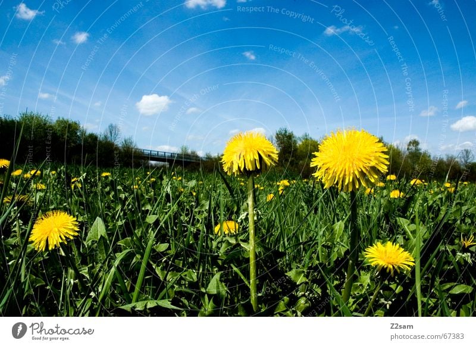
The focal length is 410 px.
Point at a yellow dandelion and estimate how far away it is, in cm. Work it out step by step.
Pixel: (350, 159)
Endpoints: (310, 166), (387, 155)
Size in pixels = sqrt((387 - 310)**2 + (166 - 155)**2) = 78 px
True size ~ 4.9 cm
Distance from the camera = focal length * true size / size in pixels = 410 * 4.9 / 78 = 25.8 cm
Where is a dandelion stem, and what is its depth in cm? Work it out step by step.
Pixel: (251, 242)
Endpoints: (250, 175), (255, 311)
Size in pixels = sqrt((255 - 250)**2 + (311 - 175)**2) = 136 px
True size ~ 8.7 cm
Distance from the camera = focal length * true size / size in pixels = 410 * 8.7 / 136 = 26.2 cm
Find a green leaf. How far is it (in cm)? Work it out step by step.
Pixel: (149, 305)
Endpoints: (119, 306), (182, 309)
Size in pixels = sqrt((182 - 119)**2 + (309 - 306)**2) = 63 px
True size ~ 4.1 cm
Distance from the camera = focal length * true size / size in pixels = 410 * 4.1 / 63 = 26.7 cm
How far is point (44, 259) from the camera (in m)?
0.306
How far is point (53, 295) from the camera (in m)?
0.288
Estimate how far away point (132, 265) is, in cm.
30.1
